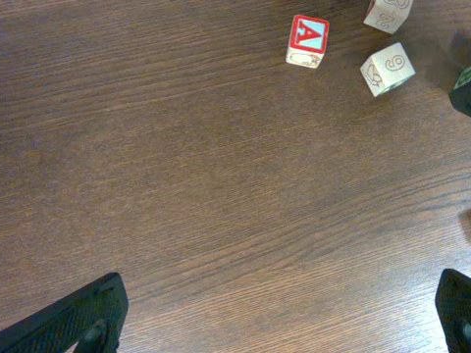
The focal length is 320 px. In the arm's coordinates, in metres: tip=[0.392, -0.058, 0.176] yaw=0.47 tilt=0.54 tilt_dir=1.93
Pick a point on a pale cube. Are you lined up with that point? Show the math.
Pale cube: at (388, 70)
Going straight down, the gripper lands at: (267, 232)
Error right in the picture ≈ 0.097 m
Error up in the picture ≈ 0.139 m
Picture right, in the arm's axes = (cos(yaw), sin(yaw)) = (cos(0.47), sin(0.47)) = (0.892, 0.453)
Picture up, in the arm's axes = (-sin(yaw), cos(yaw)) = (-0.453, 0.892)
Move = error right * picture right + error up * picture up = 0.097 * (0.892, 0.453) + 0.139 * (-0.453, 0.892) = (0.024, 0.168) m
New position = tip + move = (0.392, -0.058) + (0.024, 0.168) = (0.416, 0.110) m
Length of the move = sqrt(0.024^2 + 0.168^2) = 0.170 m
Lined up (within 0.02 m)? 0.170 >= 0.02, so no
